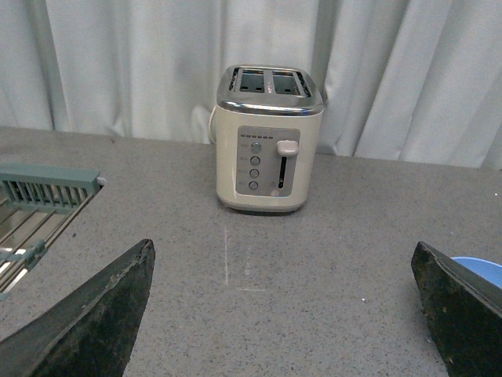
Operator: Relative to the gripper, how far over to the left or right is the blue bowl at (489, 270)?
Robot: I'd say 273 mm to the right.
Operator: Along the gripper's axis, how far is the toaster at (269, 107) ahead of the jaws?
Robot: 332 mm.
Operator: Gripper aimed at the toaster, within 20 mm? Reply YES or NO.
Robot: NO.
